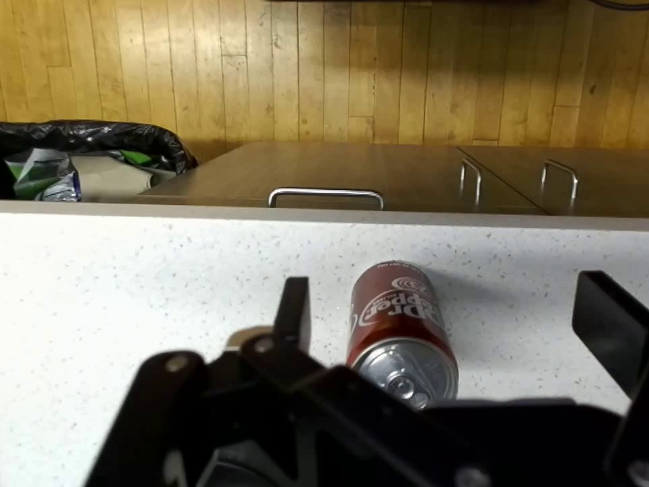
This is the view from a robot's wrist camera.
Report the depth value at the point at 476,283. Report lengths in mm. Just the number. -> 334
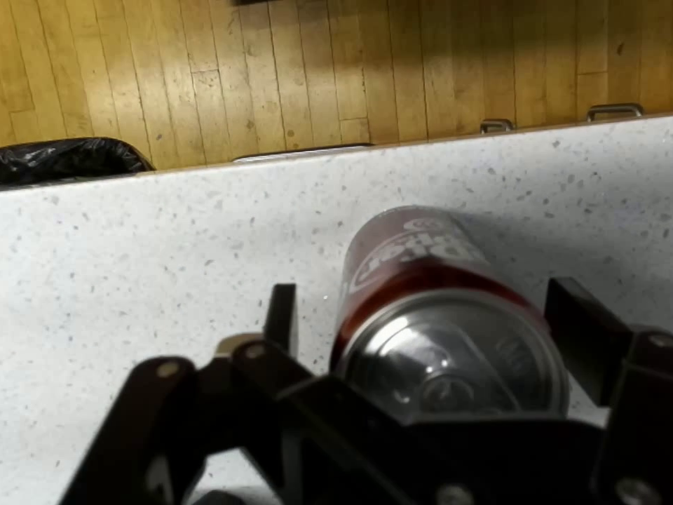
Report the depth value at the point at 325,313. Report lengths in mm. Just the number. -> 225
